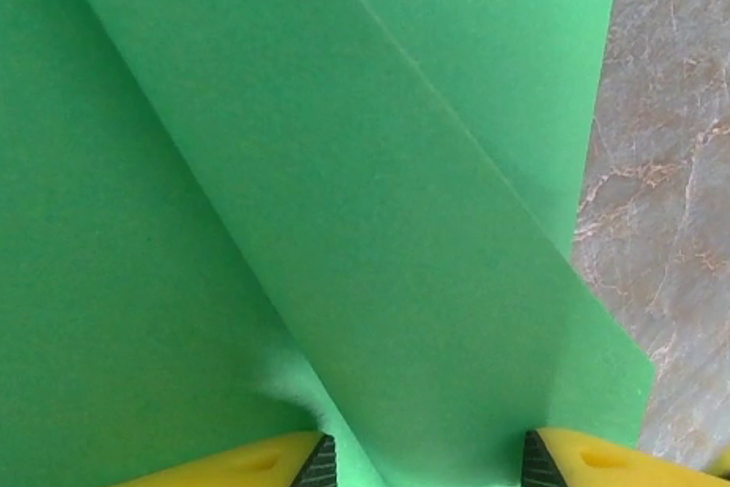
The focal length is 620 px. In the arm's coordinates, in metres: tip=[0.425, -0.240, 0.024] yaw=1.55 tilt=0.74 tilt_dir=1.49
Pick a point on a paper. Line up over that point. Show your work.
Paper: at (301, 37)
Where the gripper would land: (425, 454)
Error right in the picture ~ -0.012 m
Error up in the picture ~ 0.063 m
Picture right, in the arm's axes = (cos(yaw), sin(yaw)) = (cos(1.55), sin(1.55)) = (0.021, 1.000)
Picture up, in the arm's axes = (-sin(yaw), cos(yaw)) = (-1.000, 0.021)
Move = error right * picture right + error up * picture up = -0.012 * (0.021, 1.000) + 0.063 * (-1.000, 0.021) = (-0.063, -0.011) m
Target = tip + move = (0.425, -0.240) + (-0.063, -0.011) = (0.362, -0.251) m
Length of the move = sqrt((-0.063)**2 + (-0.011)**2) = 0.064 m
Lined up before the move (within 0.02 m)? 0.064 >= 0.02, so no
